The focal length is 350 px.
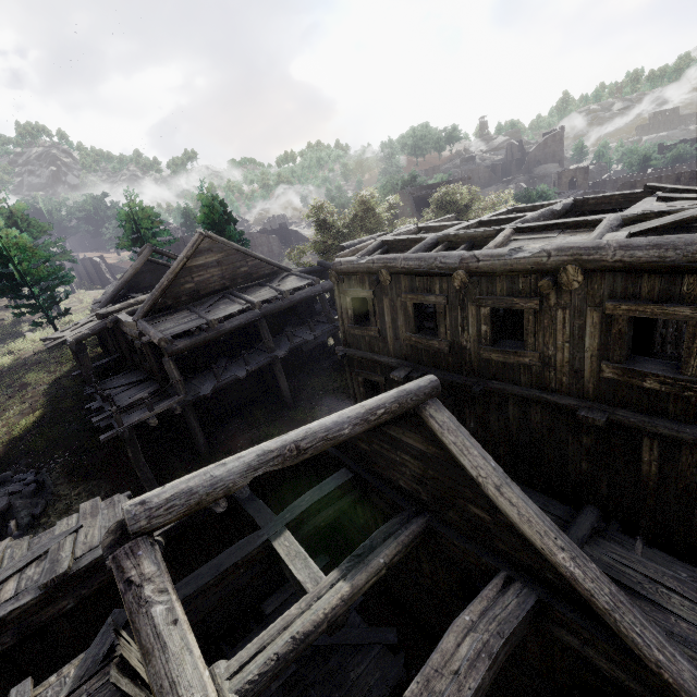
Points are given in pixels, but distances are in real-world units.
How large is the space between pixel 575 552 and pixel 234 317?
14759 millimetres

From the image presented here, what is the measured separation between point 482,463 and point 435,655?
8.88 feet

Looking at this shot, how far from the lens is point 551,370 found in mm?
6953

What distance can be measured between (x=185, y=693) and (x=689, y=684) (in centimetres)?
558

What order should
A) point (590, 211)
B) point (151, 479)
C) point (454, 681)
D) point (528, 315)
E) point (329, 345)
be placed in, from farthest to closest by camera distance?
point (329, 345)
point (151, 479)
point (590, 211)
point (528, 315)
point (454, 681)

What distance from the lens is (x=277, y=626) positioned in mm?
5555

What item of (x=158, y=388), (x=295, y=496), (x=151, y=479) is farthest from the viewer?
(x=158, y=388)

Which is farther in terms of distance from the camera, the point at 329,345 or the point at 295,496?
the point at 329,345

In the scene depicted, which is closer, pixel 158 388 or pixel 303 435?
pixel 303 435

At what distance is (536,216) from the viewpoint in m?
9.70

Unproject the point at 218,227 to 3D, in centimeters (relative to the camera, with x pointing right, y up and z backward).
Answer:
(-1276, 1190, -3416)

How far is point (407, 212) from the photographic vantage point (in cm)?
3900

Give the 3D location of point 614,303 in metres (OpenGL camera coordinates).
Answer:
(4.32, 0.73, -5.66)

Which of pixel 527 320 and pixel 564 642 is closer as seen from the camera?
pixel 564 642

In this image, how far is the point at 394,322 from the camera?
975 cm

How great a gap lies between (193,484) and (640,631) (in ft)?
19.2

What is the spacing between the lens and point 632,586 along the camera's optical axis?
5.48 meters

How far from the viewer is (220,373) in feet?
53.3

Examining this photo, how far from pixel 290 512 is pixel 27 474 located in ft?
50.7

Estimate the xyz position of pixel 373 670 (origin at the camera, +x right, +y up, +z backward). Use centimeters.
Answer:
(64, -838, -908)

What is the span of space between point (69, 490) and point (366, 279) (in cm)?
1589

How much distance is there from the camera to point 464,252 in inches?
300

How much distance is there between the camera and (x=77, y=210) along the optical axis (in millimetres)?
74250
